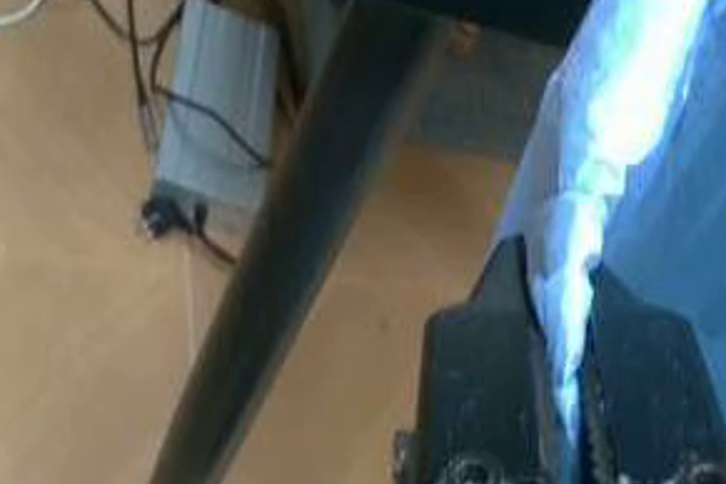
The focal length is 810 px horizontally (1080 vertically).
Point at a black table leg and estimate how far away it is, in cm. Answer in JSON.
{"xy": [353, 111], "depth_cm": 38.5}
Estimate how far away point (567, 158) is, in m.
0.132
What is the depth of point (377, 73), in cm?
37.2
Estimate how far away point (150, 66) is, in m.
1.097
